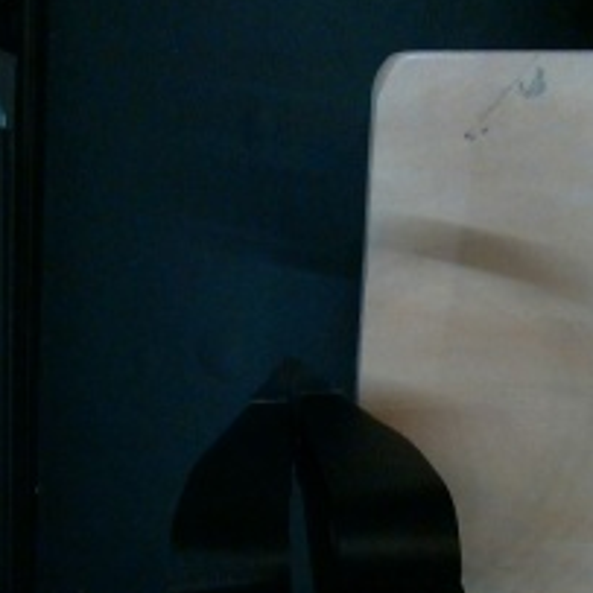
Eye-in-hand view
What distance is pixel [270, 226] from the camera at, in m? ~0.258 metres
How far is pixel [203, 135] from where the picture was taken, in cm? ~25.7 centimetres
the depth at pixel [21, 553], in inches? ~12.3 inches
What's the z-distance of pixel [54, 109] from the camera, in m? ~0.269 metres
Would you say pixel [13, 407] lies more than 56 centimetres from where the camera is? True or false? false
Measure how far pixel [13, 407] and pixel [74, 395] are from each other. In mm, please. ~45 millimetres
